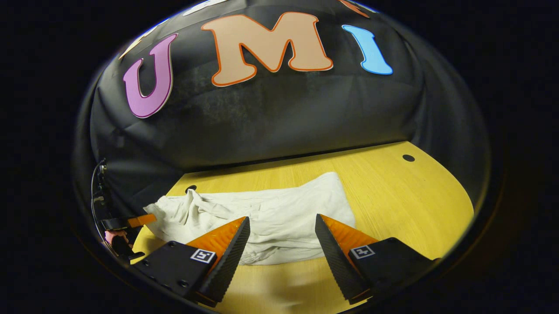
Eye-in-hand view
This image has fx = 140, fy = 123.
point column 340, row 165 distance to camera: 18 inches
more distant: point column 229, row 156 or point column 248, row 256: Point column 229, row 156
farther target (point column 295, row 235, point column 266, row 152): Point column 266, row 152
